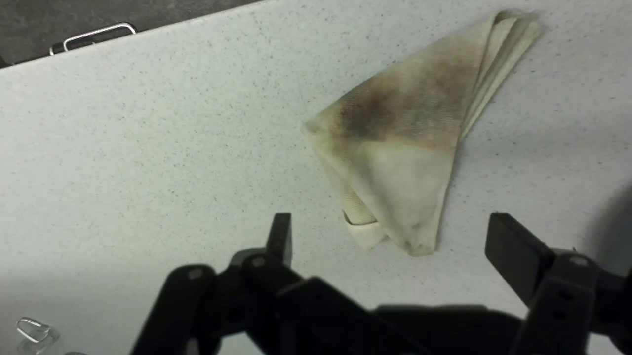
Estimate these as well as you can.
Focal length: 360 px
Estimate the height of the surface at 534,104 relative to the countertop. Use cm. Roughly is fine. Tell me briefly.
Its height is 0 centimeters.
